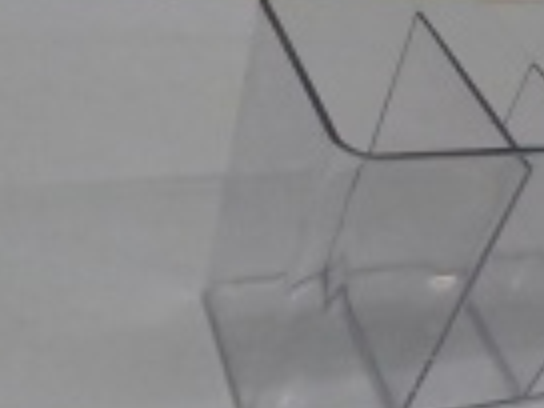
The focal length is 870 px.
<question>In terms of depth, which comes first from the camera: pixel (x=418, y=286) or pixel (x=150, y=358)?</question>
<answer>Pixel (x=418, y=286).</answer>
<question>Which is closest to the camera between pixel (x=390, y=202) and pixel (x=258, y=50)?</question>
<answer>Pixel (x=390, y=202).</answer>
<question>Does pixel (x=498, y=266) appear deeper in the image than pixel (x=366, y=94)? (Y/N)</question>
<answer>N.</answer>
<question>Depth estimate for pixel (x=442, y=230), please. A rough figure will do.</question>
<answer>~18 centimetres.</answer>
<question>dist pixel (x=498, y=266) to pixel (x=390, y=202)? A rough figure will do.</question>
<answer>~4 centimetres.</answer>
